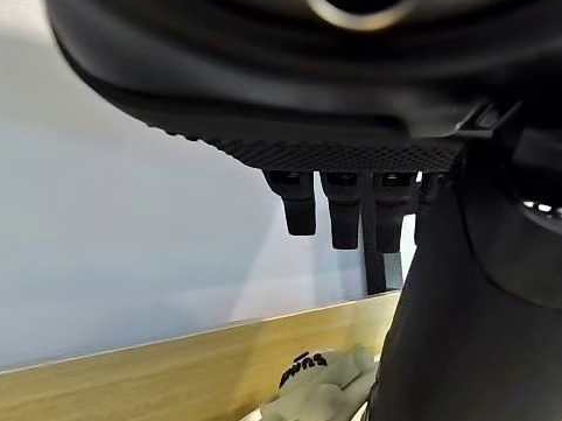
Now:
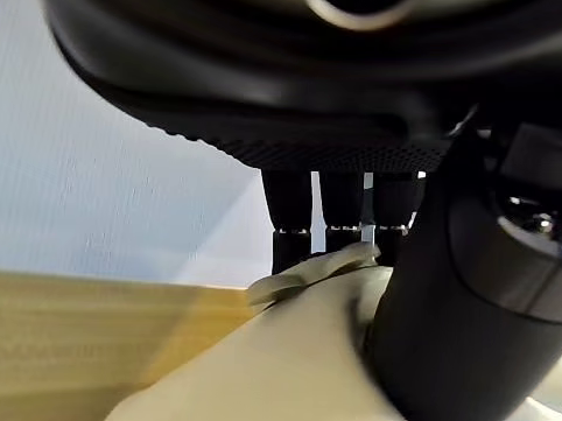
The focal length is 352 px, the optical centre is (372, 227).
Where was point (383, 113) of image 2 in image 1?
on the gripper
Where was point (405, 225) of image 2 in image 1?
hidden
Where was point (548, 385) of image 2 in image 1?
out of view
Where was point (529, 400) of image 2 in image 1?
out of view
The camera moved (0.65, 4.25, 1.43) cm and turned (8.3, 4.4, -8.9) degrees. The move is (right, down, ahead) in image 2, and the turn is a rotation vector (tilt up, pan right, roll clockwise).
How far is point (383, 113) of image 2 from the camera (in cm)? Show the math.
Match in image 1: it moves with the camera, so can't triangulate
Depth ≈ 5.6 cm
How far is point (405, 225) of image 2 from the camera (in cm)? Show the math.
Match in image 1: hidden, so can't triangulate
Depth ≈ 14.3 cm
